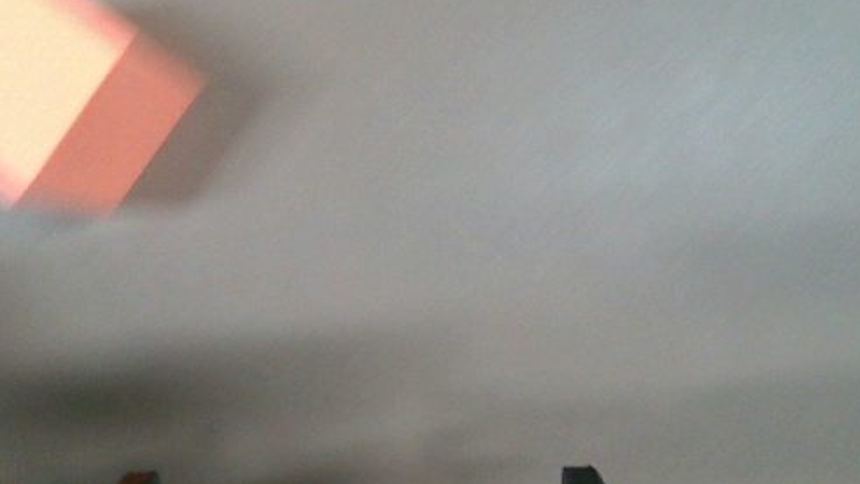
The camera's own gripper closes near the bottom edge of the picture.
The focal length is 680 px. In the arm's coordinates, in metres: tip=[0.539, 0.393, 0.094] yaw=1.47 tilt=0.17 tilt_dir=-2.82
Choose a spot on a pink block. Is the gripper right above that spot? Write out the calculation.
Pink block: pixel (27, 83)
Where the gripper would land: (397, 396)
Offset right in the image ≈ -0.104 m
Offset up in the image ≈ 0.105 m
Image right, in the arm's axes = (cos(yaw), sin(yaw)) = (cos(1.47), sin(1.47)) = (0.101, 0.995)
Image up, in the arm's axes = (-sin(yaw), cos(yaw)) = (-0.995, 0.101)
Move = offset right * image right + offset up * image up = -0.104 * (0.101, 0.995) + 0.105 * (-0.995, 0.101) = (-0.115, -0.093) m
New position = tip + move = (0.539, 0.393) + (-0.115, -0.093) = (0.424, 0.300) m
Length of the move = sqrt((-0.115)^2 + (-0.093)^2) = 0.148 m
Lined up (within 0.02 m)? 0.148 >= 0.02, so no
